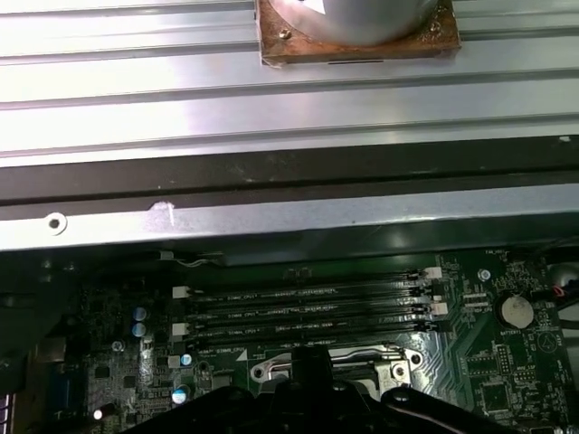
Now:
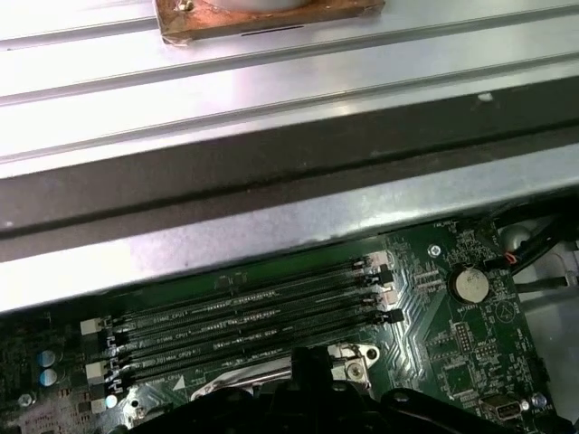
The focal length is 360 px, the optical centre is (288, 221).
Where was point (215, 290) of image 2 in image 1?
[284, 280]
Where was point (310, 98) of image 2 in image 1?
[384, 124]
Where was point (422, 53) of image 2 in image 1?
[491, 96]
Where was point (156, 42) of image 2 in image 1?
[255, 62]
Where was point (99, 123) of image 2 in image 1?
[200, 125]
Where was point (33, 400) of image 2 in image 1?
[122, 348]
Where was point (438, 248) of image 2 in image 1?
[488, 273]
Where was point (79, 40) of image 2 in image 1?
[192, 54]
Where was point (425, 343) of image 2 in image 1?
[467, 358]
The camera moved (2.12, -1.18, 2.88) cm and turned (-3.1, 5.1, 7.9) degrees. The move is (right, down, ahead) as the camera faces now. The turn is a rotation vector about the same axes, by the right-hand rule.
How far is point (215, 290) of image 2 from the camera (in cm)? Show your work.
Match in image 1: (284, 280)
Lens distortion: small
With the camera's turn undone = (284, 280) rotated by (3.1, -5.1, -7.9) degrees = (259, 263)
Shift in x = 259 - 215 = 44 px
Pixels from centre = 259 - 288 = -29 px
Depth = (focal length · move right - pixels from centre · move ahead) / shift = (360 · 2.12 - (-29) · 2.88) / 44 = (763.2 - (-83.52)) / 44 = 846.72 / 44 = 19.2 cm
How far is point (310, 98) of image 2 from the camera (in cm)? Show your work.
Match in image 1: (384, 124)
Lens distortion: small
With the camera's turn undone = (384, 124) rotated by (3.1, -5.1, -7.9) degrees = (336, 95)
Shift in x = 336 - 310 = 26 px
Pixels from centre = 336 - 288 = 48 px
Depth = (focal length · move right - pixels from centre · move ahead) / shift = (360 · 2.12 - 48 · 2.88) / 26 = (763.2 - 138.24) / 26 = 624.96 / 26 = 24.0 cm
